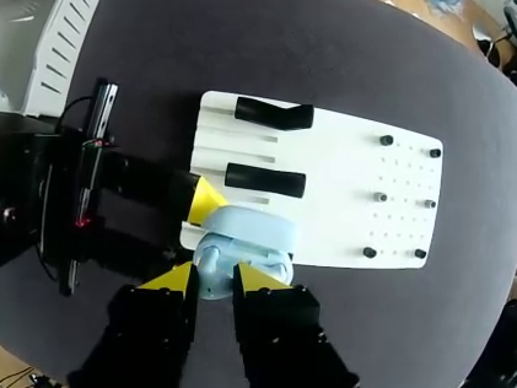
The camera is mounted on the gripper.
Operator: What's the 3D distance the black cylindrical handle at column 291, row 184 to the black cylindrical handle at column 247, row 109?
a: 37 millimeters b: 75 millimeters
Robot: b
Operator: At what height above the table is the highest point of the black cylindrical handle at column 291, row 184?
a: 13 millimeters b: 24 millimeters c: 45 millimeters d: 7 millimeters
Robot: c
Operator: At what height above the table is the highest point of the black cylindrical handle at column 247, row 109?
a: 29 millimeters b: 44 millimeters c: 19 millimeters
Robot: b
